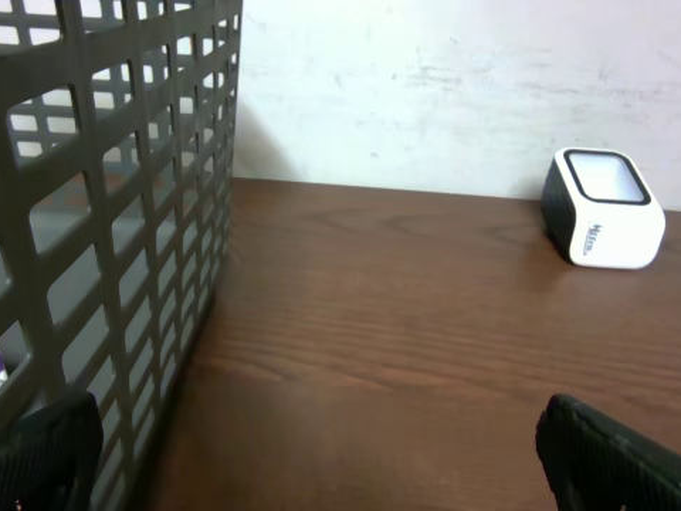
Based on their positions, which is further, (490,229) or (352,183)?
(352,183)

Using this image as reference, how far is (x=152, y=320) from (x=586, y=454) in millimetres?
184

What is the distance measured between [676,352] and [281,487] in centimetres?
33.3

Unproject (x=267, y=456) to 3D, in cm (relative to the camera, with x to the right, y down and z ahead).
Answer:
(-4.4, 12.0, 27.3)

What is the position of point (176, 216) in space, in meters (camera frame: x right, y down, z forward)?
(-0.084, -0.020, 0.232)

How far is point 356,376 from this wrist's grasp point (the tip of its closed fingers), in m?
0.244

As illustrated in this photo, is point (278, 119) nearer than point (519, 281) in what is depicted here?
No

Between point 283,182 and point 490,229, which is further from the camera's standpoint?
point 283,182

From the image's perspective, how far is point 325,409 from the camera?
306 mm

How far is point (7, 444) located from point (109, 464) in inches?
5.20

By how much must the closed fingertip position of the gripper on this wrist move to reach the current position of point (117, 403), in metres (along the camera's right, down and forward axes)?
(-0.085, 0.026, 0.086)

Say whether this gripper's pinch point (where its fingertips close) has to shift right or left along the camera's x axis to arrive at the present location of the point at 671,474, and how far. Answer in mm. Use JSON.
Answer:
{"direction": "right", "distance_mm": 51}

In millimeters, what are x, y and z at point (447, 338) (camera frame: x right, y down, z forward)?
(85, 67, 375)

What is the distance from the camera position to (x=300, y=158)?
0.608 meters

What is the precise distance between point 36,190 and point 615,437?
12.9cm

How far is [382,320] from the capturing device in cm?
38.8

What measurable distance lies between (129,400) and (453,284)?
1.043 feet

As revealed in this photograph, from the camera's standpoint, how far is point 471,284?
0.443 meters

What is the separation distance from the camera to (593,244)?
471 mm

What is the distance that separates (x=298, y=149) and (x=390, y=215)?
15.3 centimetres

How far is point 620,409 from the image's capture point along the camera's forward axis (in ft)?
1.070

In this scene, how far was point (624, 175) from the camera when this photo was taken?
0.499 m

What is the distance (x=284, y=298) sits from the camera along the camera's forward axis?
1.319 feet

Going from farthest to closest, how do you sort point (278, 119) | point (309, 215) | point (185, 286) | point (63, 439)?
1. point (278, 119)
2. point (309, 215)
3. point (185, 286)
4. point (63, 439)

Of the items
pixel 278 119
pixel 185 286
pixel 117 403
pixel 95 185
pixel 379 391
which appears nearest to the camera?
pixel 95 185

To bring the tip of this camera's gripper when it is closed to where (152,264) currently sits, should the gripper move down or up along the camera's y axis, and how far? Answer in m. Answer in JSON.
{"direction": "up", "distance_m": 0.030}

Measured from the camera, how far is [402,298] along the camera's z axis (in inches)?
16.33
